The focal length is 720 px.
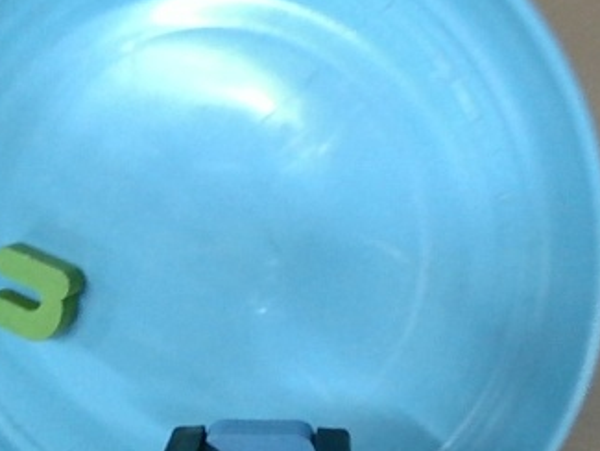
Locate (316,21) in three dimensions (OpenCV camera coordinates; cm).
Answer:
(0.4, -5.1, 18.0)

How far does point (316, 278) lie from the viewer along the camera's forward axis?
0.628 feet

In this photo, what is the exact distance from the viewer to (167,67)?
187 mm

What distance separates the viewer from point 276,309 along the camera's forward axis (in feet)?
0.636

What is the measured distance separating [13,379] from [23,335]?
1.7 centimetres

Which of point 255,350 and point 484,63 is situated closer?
point 484,63

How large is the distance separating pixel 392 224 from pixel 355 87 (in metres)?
0.036

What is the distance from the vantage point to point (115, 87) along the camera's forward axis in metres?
0.189

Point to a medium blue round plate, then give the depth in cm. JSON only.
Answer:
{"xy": [261, 17], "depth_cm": 18.2}

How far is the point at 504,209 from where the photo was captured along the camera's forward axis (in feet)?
0.581

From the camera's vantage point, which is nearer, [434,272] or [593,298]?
[593,298]

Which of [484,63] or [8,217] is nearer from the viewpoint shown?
[484,63]

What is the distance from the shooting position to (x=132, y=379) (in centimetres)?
20.1

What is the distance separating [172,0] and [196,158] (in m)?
0.041

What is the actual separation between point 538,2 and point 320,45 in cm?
5.6

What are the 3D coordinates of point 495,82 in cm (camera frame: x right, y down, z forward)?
(4.6, -3.4, 16.9)

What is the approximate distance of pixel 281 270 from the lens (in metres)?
0.192

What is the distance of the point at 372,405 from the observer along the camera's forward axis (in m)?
0.194
